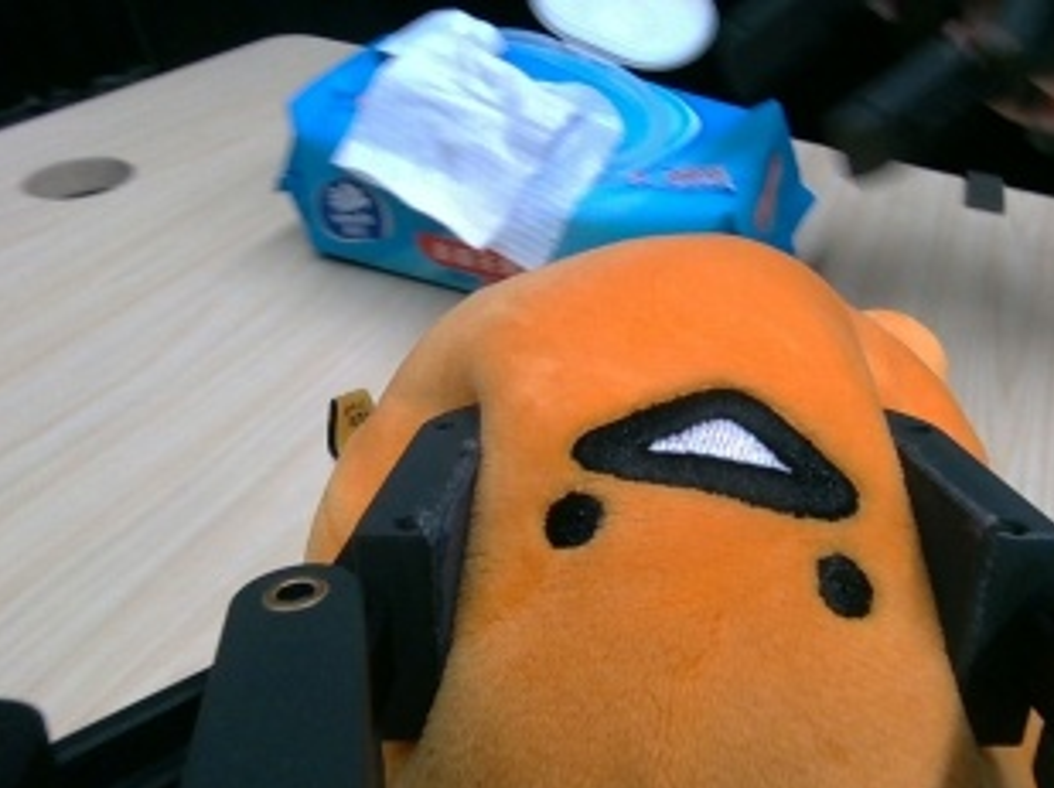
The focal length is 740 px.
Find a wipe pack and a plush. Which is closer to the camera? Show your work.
Wipe pack: at (492, 158), depth: about 27.6 cm
Plush: at (700, 673), depth: about 7.1 cm
Compare the depths: 7.1 < 27.6
Closer to the camera: plush
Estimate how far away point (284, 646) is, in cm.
6.0
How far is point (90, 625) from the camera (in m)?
0.196
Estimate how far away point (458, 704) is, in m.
0.074
